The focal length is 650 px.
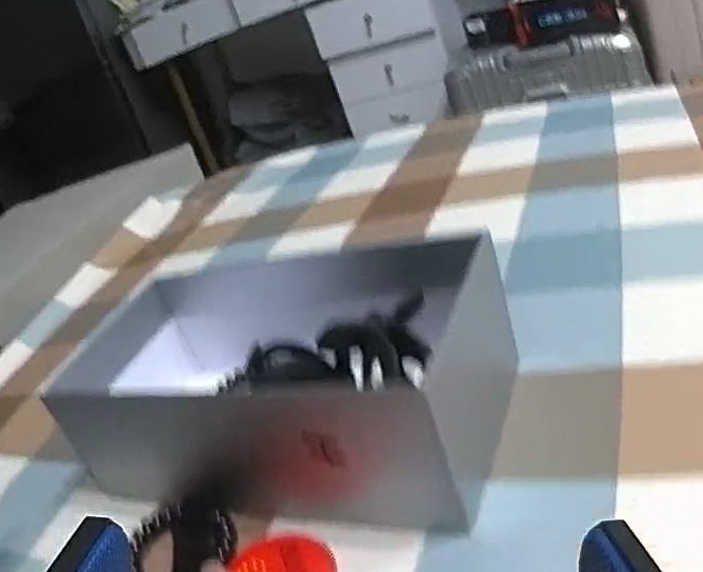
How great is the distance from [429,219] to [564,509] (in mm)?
273

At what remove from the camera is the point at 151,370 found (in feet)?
1.057

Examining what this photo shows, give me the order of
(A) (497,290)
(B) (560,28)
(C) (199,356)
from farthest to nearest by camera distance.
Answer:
(B) (560,28), (C) (199,356), (A) (497,290)

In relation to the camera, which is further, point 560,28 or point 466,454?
point 560,28

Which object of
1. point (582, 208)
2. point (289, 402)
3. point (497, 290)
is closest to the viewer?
point (289, 402)

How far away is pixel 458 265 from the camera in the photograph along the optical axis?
0.259 metres

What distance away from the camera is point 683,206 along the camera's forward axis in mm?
346

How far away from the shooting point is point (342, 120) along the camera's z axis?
2014 millimetres

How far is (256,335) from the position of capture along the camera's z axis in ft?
1.064

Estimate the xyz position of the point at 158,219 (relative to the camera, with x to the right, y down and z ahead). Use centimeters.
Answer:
(-20.6, -7.3, 67.2)

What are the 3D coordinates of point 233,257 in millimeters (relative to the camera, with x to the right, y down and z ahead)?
(-93, -23, 507)

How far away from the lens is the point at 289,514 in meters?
0.234

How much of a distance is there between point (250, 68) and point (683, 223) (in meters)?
2.164

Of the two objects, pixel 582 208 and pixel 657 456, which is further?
pixel 582 208

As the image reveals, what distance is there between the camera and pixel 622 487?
0.197 metres

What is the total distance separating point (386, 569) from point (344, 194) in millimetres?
386

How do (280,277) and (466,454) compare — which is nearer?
(466,454)

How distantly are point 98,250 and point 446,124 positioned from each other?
0.373 metres

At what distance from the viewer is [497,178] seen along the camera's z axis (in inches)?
18.61

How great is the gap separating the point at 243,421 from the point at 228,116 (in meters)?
2.066

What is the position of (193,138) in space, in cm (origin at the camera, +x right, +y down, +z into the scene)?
(-55.3, -52.3, 219.7)

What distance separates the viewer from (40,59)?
1.976m

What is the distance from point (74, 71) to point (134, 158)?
14.81 inches
